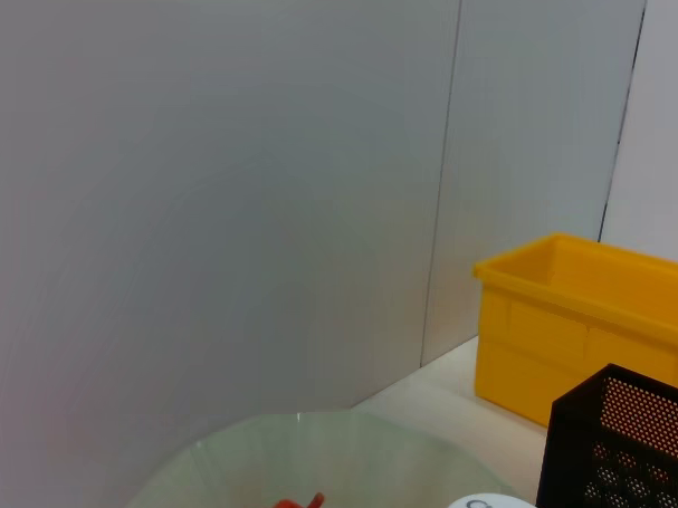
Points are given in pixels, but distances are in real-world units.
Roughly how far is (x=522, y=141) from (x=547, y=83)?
0.214ft

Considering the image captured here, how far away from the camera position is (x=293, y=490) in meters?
0.425

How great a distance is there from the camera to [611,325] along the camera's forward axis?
479 millimetres

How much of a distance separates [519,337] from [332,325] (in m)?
0.148

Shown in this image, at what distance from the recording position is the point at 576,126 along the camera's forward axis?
0.757 m

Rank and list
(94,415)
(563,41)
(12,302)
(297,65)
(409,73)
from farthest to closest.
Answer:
(563,41) → (409,73) → (297,65) → (94,415) → (12,302)

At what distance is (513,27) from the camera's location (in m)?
0.596

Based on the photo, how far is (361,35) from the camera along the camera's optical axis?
0.448 m

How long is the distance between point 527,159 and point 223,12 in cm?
41.1

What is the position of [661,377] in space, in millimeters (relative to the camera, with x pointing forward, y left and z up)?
(465, -216, -83)

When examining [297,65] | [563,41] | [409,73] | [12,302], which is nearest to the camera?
[12,302]

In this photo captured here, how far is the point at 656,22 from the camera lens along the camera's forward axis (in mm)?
812

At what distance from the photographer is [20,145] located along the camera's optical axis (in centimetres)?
29.6

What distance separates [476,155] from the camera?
0.604 metres

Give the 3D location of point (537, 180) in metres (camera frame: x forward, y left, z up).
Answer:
(0.715, -0.206, 0.077)

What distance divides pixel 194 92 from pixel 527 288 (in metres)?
0.288

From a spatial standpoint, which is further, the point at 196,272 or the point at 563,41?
the point at 563,41

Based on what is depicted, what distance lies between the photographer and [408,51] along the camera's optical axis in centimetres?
49.1

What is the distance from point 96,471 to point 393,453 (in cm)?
17.7

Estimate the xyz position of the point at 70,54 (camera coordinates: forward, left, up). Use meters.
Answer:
(0.303, 0.119, 0.089)

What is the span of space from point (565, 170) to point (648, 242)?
0.198 m

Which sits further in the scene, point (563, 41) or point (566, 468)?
point (563, 41)

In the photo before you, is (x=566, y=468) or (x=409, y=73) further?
(x=409, y=73)
